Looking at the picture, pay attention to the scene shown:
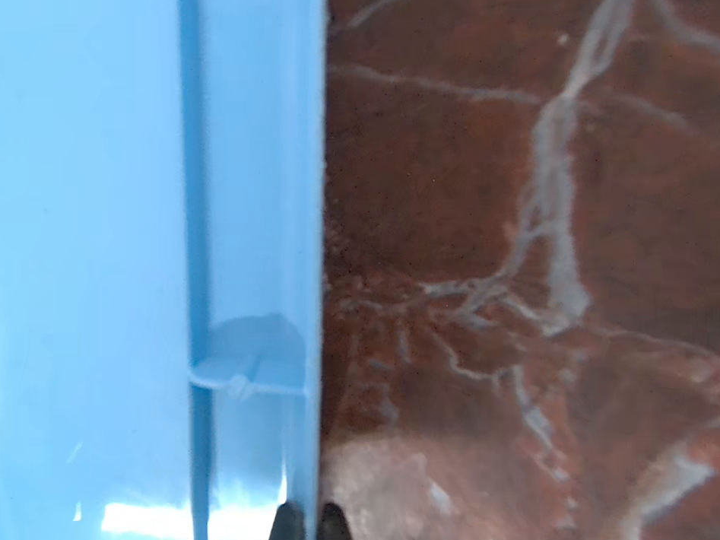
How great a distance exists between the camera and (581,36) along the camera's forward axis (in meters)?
0.095

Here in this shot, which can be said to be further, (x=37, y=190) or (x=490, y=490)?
(x=490, y=490)

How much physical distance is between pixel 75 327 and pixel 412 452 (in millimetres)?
75

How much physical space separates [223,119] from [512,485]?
9.2 cm

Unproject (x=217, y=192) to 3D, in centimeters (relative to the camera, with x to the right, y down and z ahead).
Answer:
(-2.8, -1.4, 9.7)

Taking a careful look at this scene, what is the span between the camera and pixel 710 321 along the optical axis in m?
0.108

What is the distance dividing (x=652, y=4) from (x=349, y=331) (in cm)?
7.9

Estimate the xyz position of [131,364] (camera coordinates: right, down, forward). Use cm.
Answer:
(-4.9, 1.9, 10.5)

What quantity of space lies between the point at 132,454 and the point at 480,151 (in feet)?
0.308

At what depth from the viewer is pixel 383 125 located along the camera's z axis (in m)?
0.098

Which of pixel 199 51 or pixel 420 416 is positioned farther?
pixel 420 416

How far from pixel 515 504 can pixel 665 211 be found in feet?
0.208

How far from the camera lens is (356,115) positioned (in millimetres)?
98

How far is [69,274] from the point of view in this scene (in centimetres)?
9.9

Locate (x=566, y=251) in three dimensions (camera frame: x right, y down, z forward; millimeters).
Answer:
(39, -4, 105)

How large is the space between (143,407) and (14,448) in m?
0.032

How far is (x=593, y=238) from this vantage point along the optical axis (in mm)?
104

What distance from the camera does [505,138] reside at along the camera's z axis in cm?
9.9

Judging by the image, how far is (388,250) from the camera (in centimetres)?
10.4

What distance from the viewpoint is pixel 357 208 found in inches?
4.01

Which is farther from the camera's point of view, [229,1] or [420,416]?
[420,416]
